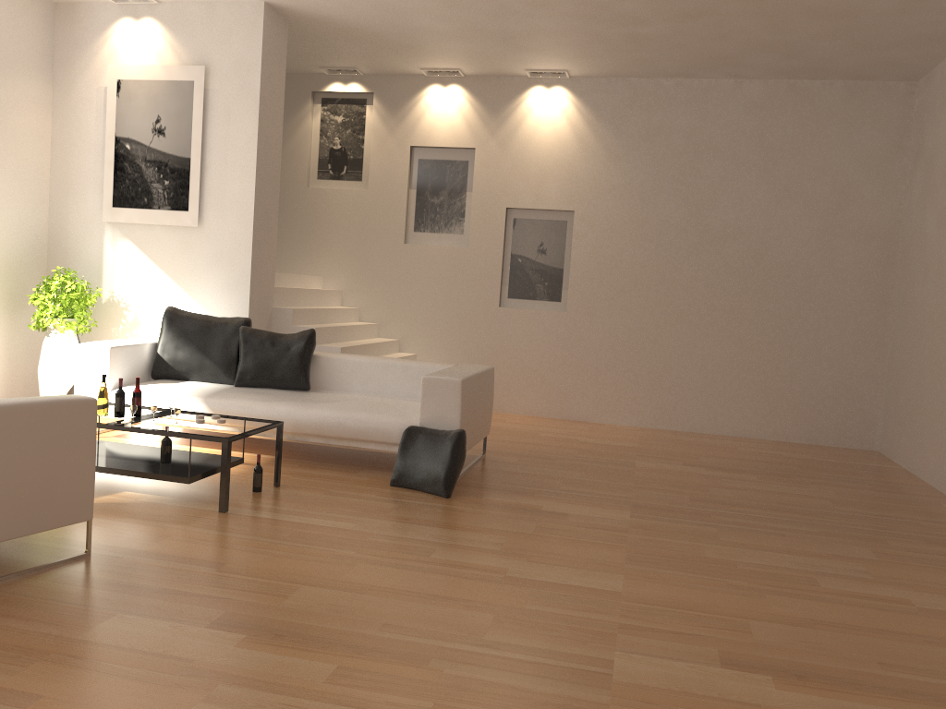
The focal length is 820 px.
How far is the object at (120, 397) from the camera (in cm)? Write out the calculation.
Edges: (120, 377), (119, 417)
Actual size ≈ 24.5 cm
Size in pixels = √((120 - 119)² + (417 - 377)²) = 40 px
Distance = focal length · actual size / size in pixels = 820 · 24.5 / 40 = 502.2 cm
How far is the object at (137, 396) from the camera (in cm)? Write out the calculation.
Edges: (136, 377), (136, 419)
Actual size ≈ 26.4 cm
Size in pixels = 419 - 377 = 42 px
Distance = focal length · actual size / size in pixels = 820 · 26.4 / 42 = 515.4 cm
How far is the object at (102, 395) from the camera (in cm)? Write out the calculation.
Edges: (103, 374), (102, 416)
Actual size ≈ 25.3 cm
Size in pixels = √((103 - 102)² + (416 - 374)²) = 42 px
Distance = focal length · actual size / size in pixels = 820 · 25.3 / 42 = 494.0 cm
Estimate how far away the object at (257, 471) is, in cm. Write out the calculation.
Edges: (258, 454), (257, 492)
Actual size ≈ 23.9 cm
Size in pixels = √((258 - 257)² + (492 - 454)²) = 38 px
Distance = focal length · actual size / size in pixels = 820 · 23.9 / 38 = 515.7 cm
